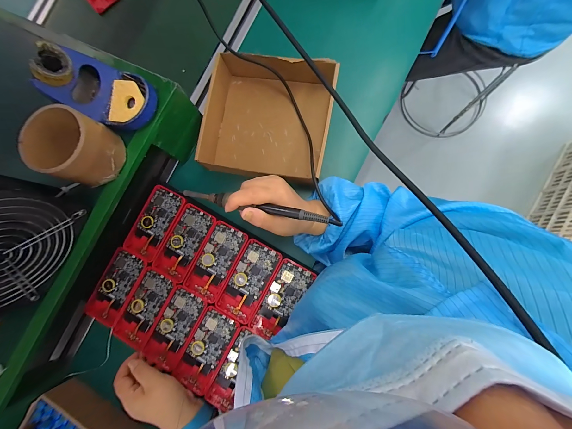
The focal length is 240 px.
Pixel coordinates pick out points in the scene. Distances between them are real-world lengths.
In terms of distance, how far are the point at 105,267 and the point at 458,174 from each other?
1.297 metres

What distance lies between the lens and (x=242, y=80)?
444 mm

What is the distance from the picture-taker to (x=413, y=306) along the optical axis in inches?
7.32

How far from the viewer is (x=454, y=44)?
63.3 cm

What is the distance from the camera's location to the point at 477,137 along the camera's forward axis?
3.514ft

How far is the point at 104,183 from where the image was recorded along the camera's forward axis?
0.325 metres

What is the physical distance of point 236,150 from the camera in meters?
0.428

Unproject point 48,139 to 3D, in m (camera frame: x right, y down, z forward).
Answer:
(-0.273, -0.086, 0.280)

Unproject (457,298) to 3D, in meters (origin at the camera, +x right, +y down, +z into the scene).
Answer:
(0.119, 0.058, 0.170)

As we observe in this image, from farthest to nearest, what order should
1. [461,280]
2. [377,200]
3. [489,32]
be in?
[489,32] → [377,200] → [461,280]

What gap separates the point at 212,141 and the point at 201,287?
245 mm

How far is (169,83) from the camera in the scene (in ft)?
1.118

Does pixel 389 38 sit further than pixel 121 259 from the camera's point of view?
Yes

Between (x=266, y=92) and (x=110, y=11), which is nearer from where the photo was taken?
(x=266, y=92)

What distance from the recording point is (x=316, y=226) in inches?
13.66

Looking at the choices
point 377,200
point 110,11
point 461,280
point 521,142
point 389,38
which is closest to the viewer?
point 461,280

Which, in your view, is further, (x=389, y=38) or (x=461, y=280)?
(x=389, y=38)

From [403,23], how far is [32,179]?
630 millimetres

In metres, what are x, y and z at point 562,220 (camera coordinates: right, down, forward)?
(0.985, 0.021, 0.871)

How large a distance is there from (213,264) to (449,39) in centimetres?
79.7

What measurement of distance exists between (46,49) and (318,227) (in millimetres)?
377

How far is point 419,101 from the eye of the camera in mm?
1115

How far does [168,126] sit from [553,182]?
1.424 metres
